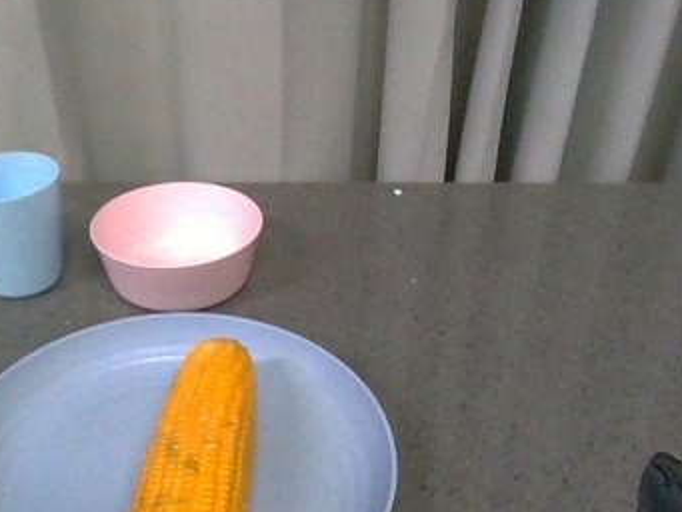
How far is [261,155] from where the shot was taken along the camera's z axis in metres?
0.701

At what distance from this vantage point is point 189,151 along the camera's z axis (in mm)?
699

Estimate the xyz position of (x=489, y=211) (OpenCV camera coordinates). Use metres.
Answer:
(0.123, -0.037, 0.697)

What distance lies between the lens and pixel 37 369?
0.436m

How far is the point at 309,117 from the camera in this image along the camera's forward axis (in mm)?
695

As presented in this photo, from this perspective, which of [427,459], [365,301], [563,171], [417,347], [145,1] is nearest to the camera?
[427,459]

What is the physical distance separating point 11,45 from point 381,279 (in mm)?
353

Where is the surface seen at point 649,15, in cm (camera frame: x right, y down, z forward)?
(24.0, -18.9, 67.0)

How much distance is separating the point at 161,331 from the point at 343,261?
6.96 inches

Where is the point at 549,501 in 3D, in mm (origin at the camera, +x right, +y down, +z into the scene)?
(105, 124, 412)

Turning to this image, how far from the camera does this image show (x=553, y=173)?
0.741 metres

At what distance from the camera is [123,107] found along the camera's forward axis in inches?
27.31

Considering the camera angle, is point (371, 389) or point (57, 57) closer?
point (371, 389)

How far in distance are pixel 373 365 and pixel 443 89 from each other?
0.918 feet

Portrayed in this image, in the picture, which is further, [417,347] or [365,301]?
[365,301]

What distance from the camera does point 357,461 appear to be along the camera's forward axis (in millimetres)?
405

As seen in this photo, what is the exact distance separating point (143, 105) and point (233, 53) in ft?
0.336

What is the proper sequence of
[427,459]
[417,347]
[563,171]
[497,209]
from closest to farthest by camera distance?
[427,459] → [417,347] → [497,209] → [563,171]

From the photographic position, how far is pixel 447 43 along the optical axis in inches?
25.65

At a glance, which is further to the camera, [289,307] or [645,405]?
[289,307]

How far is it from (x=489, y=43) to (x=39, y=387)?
1.446 ft

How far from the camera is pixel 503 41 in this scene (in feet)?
2.161

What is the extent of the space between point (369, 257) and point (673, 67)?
32.3 centimetres
